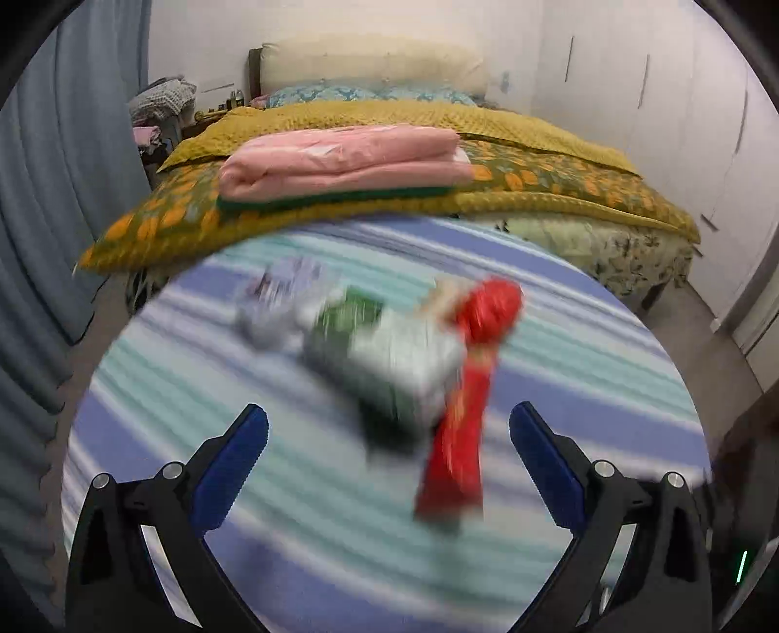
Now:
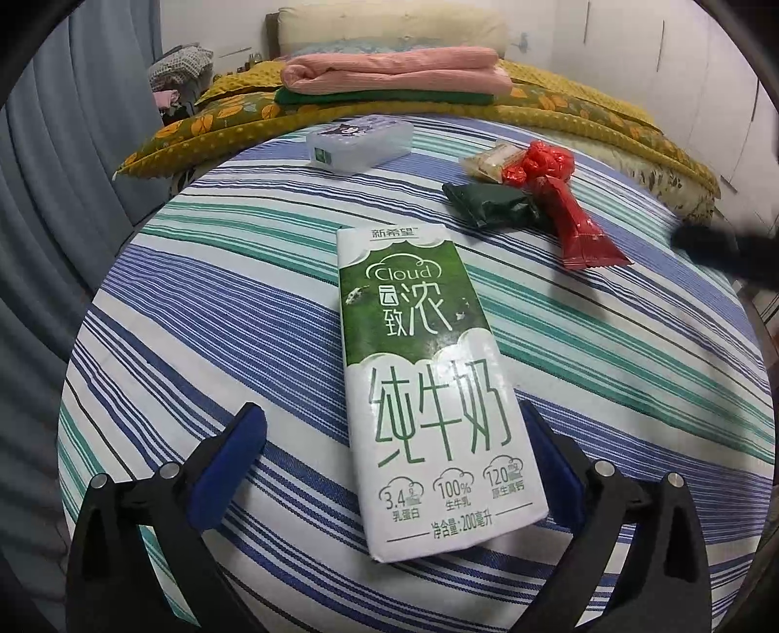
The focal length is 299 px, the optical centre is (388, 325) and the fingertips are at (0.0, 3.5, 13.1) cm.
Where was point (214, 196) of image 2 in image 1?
[153, 351]
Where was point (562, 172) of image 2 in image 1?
[502, 332]
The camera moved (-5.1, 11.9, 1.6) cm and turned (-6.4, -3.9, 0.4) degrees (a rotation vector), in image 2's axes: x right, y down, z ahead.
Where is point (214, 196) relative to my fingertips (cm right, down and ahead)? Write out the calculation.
Match in image 1: (153, 351)
Lens distortion: too large to triangulate
Depth by eye ≈ 22.5 cm
Right of the camera ≈ -16.2 cm
Down from the camera ≈ -12.0 cm
Offset = (right, down, depth) − fingertips = (-16.2, -12.0, 22.5) − (0.0, 3.5, 13.1) = (-16.2, -15.5, 9.4) cm
Between the fingers? no
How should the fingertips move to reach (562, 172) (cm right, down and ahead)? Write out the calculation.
Match in image 1: (502, 332)
Lens distortion: too large to triangulate
Depth by eye ≈ 21.7 cm
Right of the camera ≈ 16.3 cm
Down from the camera ≈ -14.3 cm
Offset = (right, down, depth) − fingertips = (16.3, -14.3, 21.7) − (0.0, 3.5, 13.1) = (16.3, -17.8, 8.6) cm
Between the fingers? no
